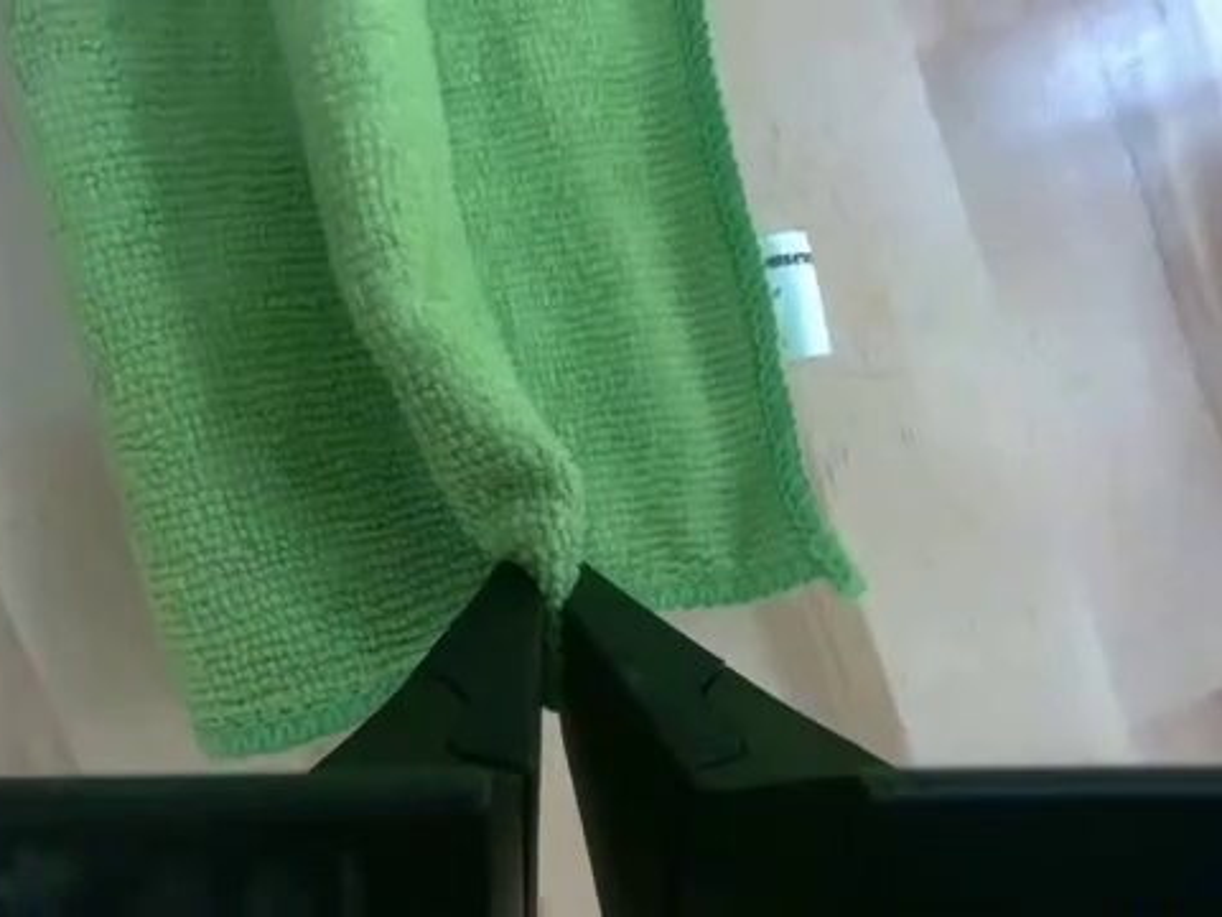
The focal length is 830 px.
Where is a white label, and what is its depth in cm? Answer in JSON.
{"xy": [793, 291], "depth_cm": 14.4}
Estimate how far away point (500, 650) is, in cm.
7.8
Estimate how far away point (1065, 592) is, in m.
0.157
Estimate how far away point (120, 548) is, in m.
0.128
